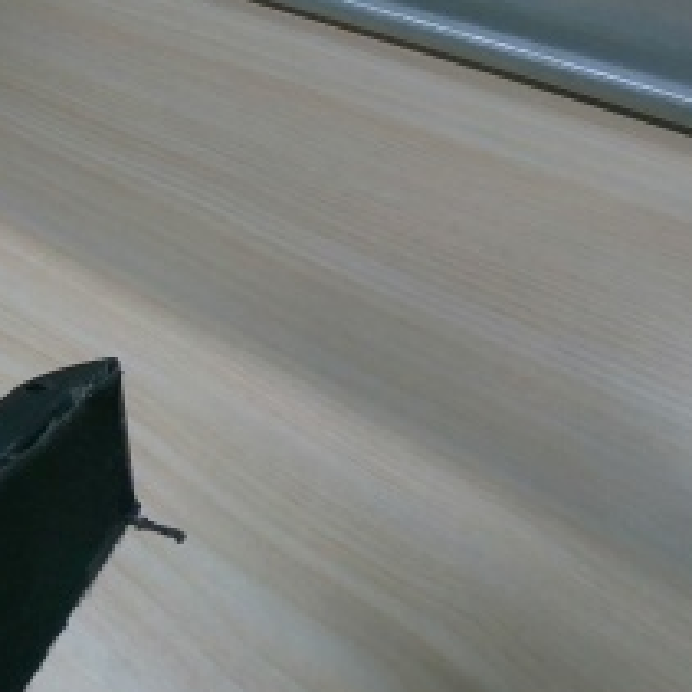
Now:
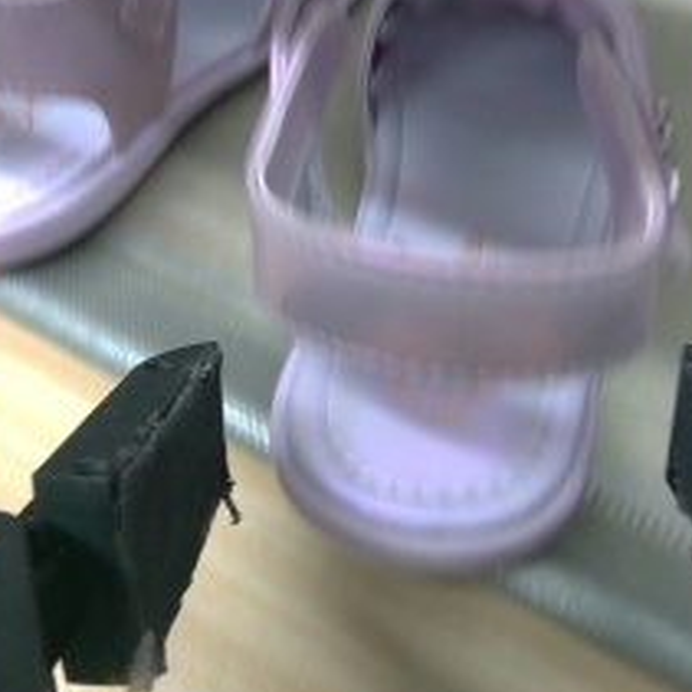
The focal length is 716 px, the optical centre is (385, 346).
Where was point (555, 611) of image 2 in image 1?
[346, 20]
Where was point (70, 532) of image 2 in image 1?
on the gripper
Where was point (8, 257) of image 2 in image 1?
out of view
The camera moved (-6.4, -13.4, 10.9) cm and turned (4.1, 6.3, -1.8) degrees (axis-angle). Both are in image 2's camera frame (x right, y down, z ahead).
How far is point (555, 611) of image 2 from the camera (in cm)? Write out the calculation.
Same point in image 1: (346, 20)
Lens distortion: small
Without the rotation = (346, 20) rotated by (-4.1, -6.3, 1.8) degrees = (278, 75)
Parallax in y = 75 - 611 = -536 px
Pixels from centre = 75 - 346 = -271 px
Depth = (focal length * move down - pixels from centre * move ahead) / parallax = (716 * (-13.4) - (-271) * 10.9) / (-536) = (-9594.4 - (-2953.9)) / (-536) = -6640.5 / (-536) = 12.4 cm
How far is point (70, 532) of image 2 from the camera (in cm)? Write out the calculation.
Same point in image 1: it moves with the camera, so can't triangulate
Depth ~ 6.7 cm
